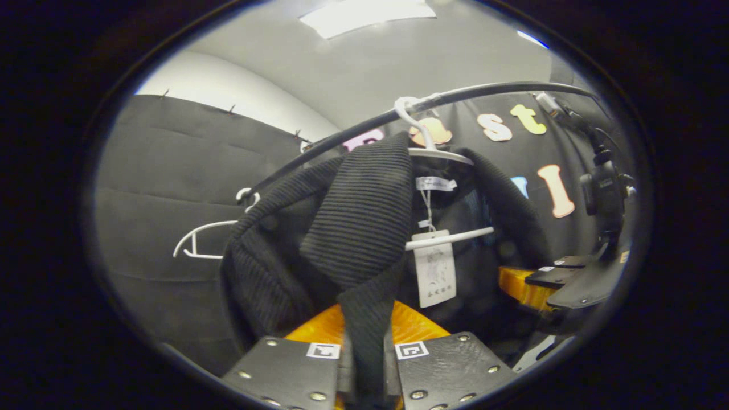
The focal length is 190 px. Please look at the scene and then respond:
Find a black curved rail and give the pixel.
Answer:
(490, 91)

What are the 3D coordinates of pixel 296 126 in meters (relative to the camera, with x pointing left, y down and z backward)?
(0.723, -0.976, -1.677)

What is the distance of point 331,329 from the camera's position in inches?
3.04

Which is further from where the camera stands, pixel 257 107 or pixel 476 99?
pixel 257 107

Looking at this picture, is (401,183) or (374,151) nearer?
(401,183)

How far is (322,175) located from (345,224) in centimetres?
6.2

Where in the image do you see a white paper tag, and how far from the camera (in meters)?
[433,267], 0.168 meters

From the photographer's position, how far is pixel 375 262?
0.306 feet

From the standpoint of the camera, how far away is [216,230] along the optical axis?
25.50 inches

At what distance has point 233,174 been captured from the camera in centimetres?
82.8

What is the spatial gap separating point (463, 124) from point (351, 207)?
3.415ft

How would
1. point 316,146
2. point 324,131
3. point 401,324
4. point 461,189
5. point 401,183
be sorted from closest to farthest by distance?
point 401,324
point 401,183
point 461,189
point 316,146
point 324,131

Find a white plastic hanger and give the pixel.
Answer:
(444, 155)

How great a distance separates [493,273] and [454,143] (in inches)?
34.63

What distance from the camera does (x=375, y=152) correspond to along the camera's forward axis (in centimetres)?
14.0

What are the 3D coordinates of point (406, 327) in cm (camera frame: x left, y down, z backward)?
(-2.3, 7.4, -7.6)

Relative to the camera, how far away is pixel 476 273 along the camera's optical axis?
0.531 ft

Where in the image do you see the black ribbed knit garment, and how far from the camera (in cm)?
(353, 228), 10.0 cm

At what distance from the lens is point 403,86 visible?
1.702 meters

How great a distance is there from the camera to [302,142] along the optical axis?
1471 mm

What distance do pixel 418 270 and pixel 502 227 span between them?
108mm
